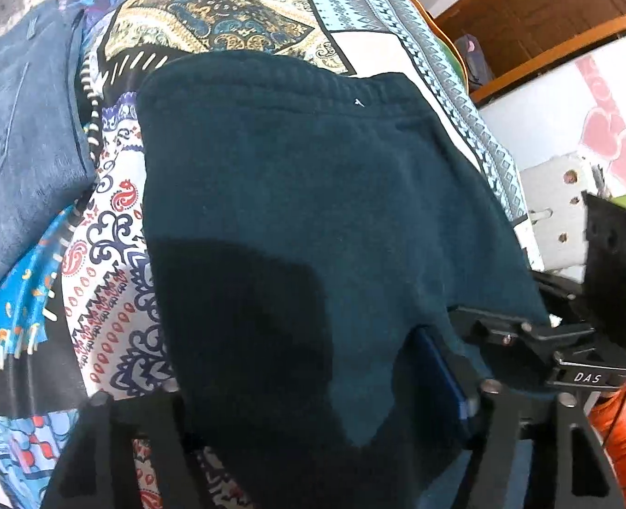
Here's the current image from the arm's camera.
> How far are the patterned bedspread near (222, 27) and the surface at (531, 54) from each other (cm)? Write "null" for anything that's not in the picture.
About 191 centimeters.
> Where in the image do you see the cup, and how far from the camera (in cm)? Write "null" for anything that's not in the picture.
null
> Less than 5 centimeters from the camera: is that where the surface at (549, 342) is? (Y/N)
N
